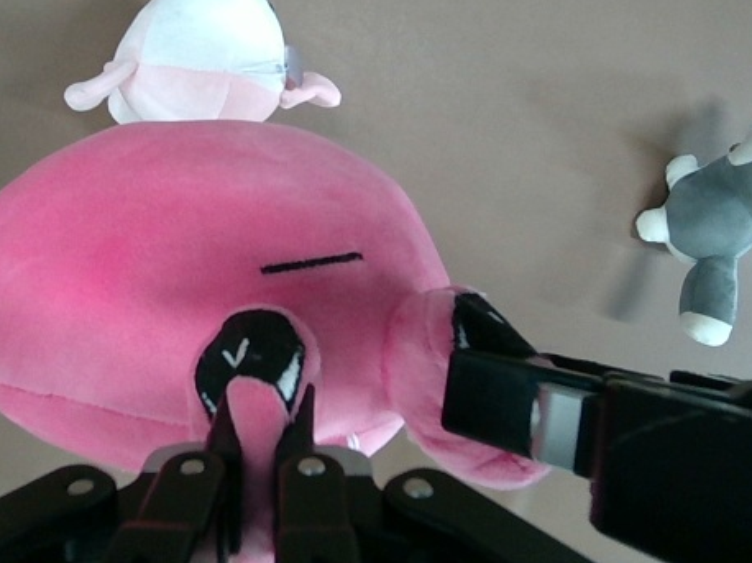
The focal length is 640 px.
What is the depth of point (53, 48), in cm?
47.5
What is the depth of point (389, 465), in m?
0.671
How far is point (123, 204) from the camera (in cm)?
19.3
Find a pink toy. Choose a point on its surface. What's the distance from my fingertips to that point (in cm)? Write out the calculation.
Where the fingertips would meet: at (267, 444), depth ≈ 16.4 cm
Pink toy: at (117, 274), depth ≈ 18.7 cm
Ahead = object depth - fingertip depth = 18.7 - 16.4 = 2.3 cm
Right of the fingertips ≈ -4.6 cm
Down from the fingertips ≈ -4.1 cm
Straight-line distance = √(ahead² + right² + down²) = √(2.3² + (-4.6)² + (-4.1)²) = 6.6 cm
